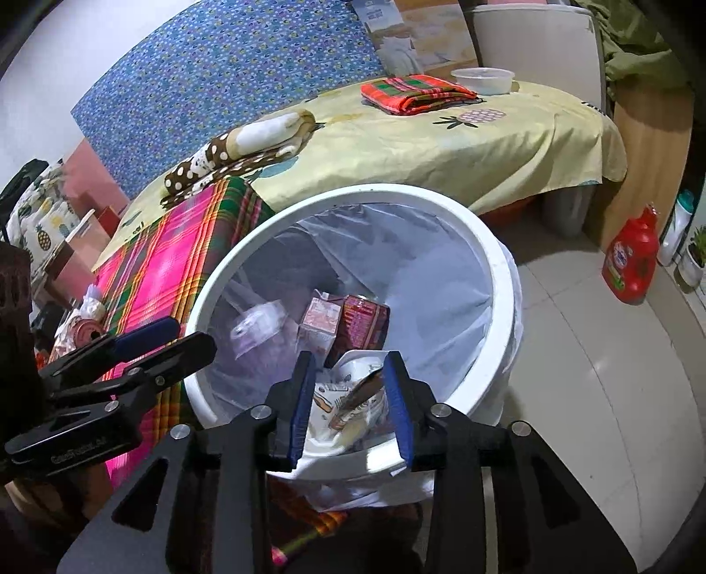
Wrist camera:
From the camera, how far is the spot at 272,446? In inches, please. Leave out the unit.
2.6
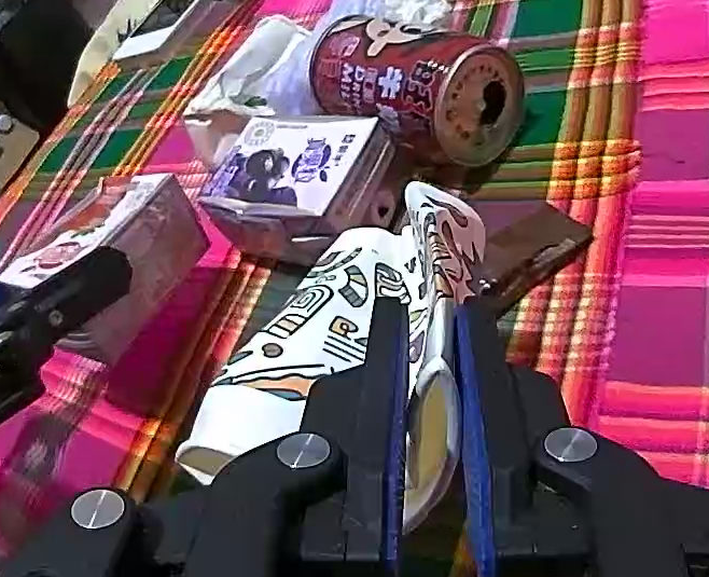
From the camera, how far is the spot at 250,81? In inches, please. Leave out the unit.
13.0
